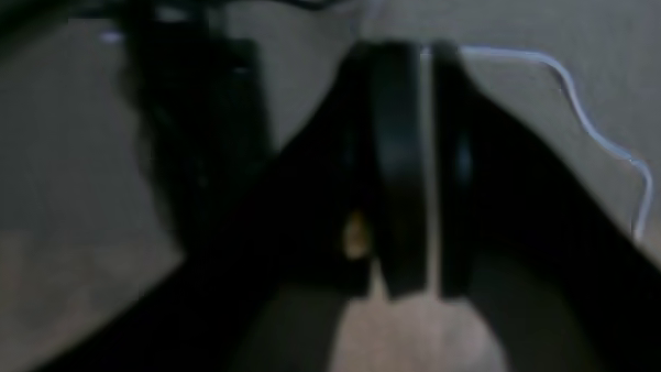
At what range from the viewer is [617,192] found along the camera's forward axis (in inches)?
27.06

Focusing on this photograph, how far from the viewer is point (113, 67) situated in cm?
60.6

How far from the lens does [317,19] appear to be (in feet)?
1.944

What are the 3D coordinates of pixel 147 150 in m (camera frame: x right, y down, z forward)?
(-0.181, -0.038, 0.648)

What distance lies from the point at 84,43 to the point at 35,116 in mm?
92

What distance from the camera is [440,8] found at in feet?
1.911

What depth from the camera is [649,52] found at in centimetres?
60.1

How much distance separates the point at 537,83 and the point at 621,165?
158 millimetres

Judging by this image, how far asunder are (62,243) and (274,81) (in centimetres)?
29.0

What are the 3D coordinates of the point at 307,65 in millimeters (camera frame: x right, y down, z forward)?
(-21, -123, 615)

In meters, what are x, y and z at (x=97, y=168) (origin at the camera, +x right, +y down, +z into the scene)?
(-0.232, -0.020, 0.658)

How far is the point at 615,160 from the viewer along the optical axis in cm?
66.6

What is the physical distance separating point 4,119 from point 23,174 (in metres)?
0.060

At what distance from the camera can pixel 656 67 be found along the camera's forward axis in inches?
23.99

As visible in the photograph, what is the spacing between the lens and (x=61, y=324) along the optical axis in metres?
0.754

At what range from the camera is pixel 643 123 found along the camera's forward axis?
2.106ft

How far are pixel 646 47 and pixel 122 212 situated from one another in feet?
1.930
